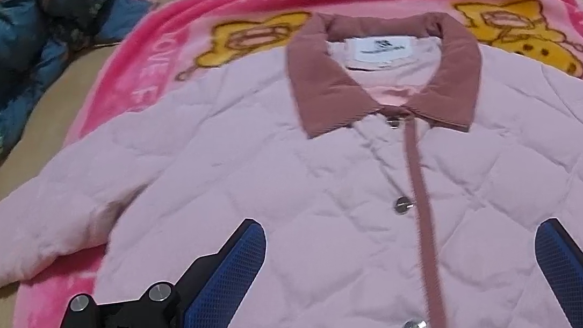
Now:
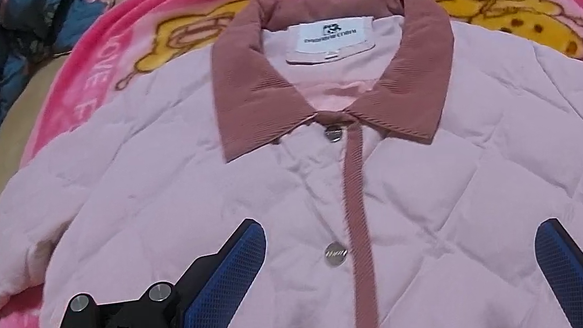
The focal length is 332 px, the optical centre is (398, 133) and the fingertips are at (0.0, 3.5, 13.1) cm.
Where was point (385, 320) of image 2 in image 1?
[441, 252]
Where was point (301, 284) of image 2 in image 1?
[376, 226]
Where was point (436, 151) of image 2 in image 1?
[472, 137]
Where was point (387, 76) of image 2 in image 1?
[434, 82]
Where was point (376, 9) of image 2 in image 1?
[417, 30]
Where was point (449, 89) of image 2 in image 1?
[479, 94]
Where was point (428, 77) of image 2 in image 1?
[464, 84]
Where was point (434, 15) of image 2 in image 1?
[466, 38]
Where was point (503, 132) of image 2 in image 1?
[519, 126]
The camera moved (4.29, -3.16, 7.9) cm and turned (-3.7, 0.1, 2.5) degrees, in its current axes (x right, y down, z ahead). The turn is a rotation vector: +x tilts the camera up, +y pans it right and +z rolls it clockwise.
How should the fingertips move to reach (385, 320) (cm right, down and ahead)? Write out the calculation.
Same point in image 1: (441, 252)
Lens distortion: too large to triangulate
Depth by eye ≈ 16.3 cm
Right of the camera ≈ -0.7 cm
Down from the camera ≈ 10.3 cm
Offset = (right, down, depth) - fingertips = (-0.7, 10.3, 16.3) - (0.0, 3.5, 13.1) = (-0.7, 6.8, 3.2) cm
Between the fingers? no
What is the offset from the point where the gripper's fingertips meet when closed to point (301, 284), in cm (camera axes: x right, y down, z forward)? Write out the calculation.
Same point in image 1: (376, 226)
Lens distortion: too large to triangulate
Depth by eye ≈ 17.3 cm
Right of the camera ≈ -5.6 cm
Down from the camera ≈ 8.8 cm
Offset = (right, down, depth) - fingertips = (-5.6, 8.8, 17.3) - (0.0, 3.5, 13.1) = (-5.6, 5.3, 4.2) cm
Between the fingers? no
